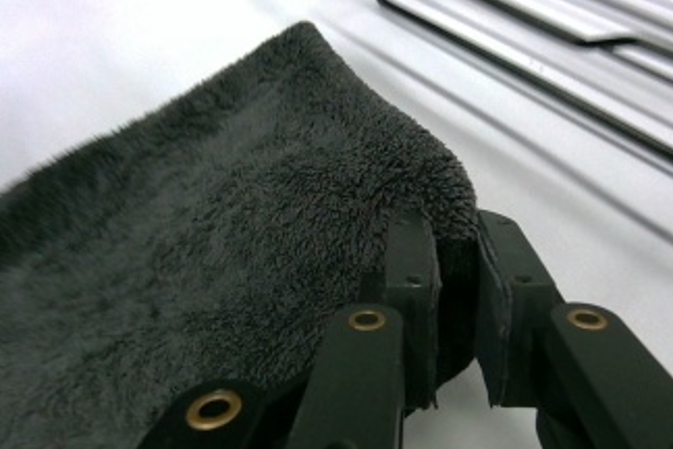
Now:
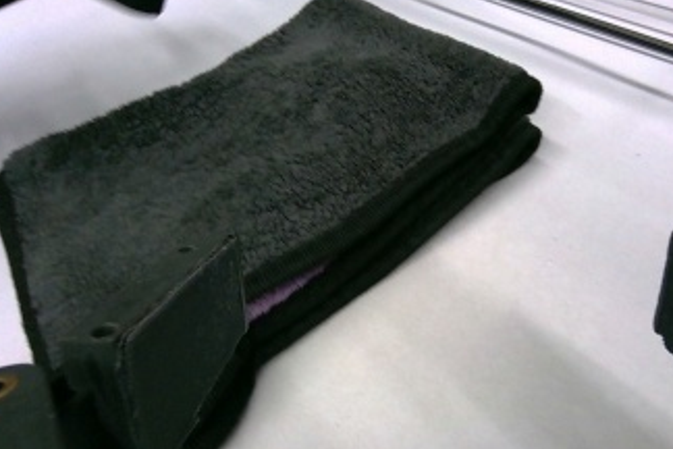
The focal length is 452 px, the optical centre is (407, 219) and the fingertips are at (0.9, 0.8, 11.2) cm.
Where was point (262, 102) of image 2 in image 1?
[163, 221]
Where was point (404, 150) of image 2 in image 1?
[311, 332]
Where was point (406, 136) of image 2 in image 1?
[316, 305]
